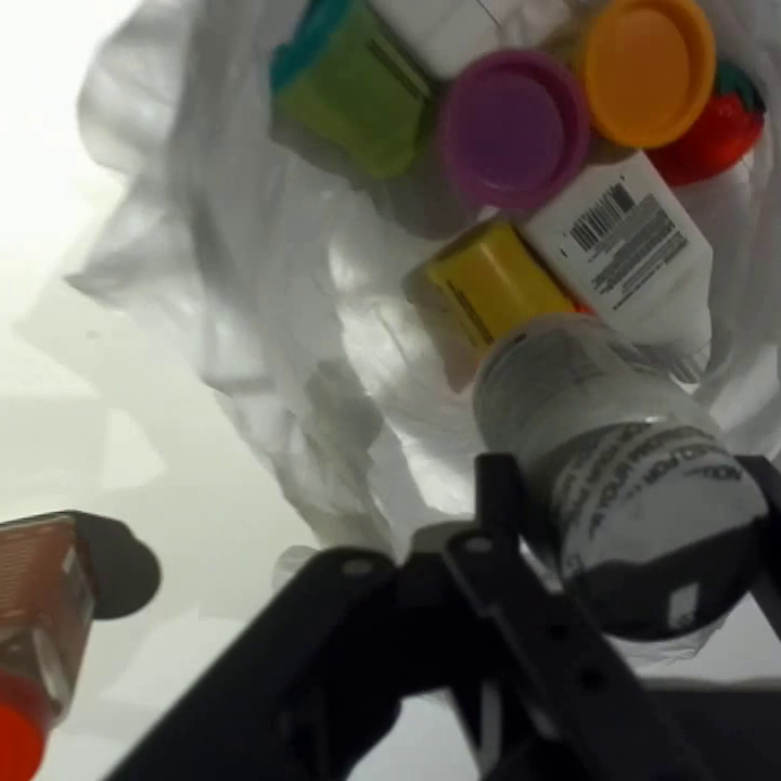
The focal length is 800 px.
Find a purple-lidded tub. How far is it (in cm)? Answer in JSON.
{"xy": [515, 130], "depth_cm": 26.8}
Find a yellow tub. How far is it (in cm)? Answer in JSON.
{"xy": [498, 281], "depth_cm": 30.3}
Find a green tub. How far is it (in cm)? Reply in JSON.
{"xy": [357, 99], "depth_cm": 26.2}
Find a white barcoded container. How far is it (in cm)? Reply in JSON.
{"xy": [628, 244], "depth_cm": 31.4}
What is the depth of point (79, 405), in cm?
31.7
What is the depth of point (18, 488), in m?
0.323
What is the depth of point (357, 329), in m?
0.328
